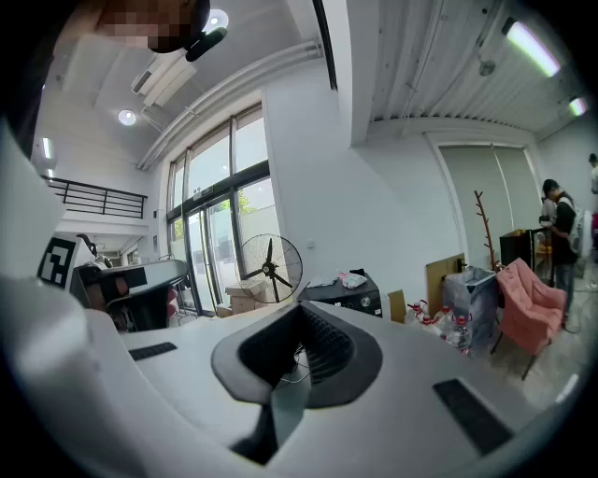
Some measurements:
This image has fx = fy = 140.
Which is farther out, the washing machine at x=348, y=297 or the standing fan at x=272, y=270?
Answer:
I'd go with the standing fan.
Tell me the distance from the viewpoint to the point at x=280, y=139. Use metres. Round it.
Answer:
Depth: 2.00 metres.
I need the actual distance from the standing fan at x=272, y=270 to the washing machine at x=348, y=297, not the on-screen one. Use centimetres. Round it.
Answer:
roughly 103 centimetres
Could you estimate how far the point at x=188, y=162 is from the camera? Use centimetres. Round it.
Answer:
It's roughly 331 centimetres from the lens.
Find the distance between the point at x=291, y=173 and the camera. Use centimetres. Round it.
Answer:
About 194 centimetres.
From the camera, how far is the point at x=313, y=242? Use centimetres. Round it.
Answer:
Close to 186 centimetres.
